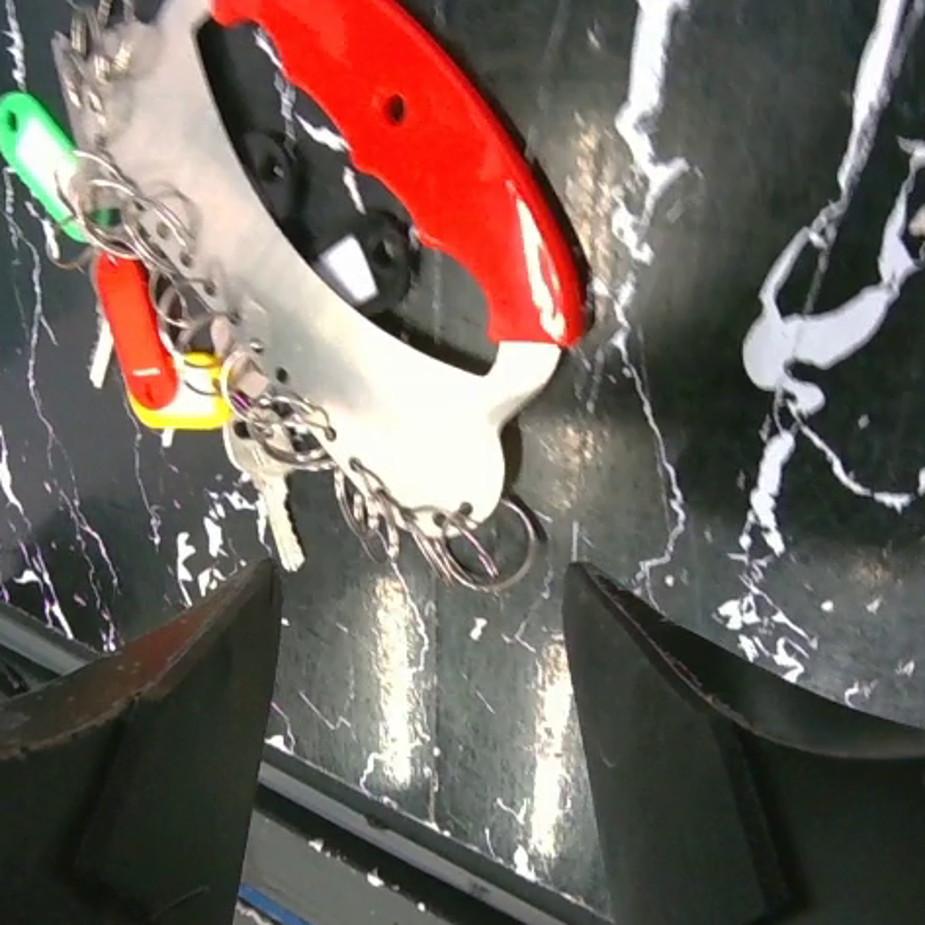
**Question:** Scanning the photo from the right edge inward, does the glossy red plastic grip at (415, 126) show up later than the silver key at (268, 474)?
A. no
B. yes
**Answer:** A. no

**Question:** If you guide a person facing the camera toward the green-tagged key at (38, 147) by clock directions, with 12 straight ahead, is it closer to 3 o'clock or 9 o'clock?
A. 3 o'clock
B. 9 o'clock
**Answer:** A. 3 o'clock

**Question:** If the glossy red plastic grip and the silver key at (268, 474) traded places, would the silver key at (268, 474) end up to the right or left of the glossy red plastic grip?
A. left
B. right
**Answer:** B. right

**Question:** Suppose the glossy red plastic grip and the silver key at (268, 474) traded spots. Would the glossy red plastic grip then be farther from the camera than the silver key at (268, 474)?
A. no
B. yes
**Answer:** B. yes

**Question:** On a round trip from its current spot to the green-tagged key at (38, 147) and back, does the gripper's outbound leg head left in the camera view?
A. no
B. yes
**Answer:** B. yes

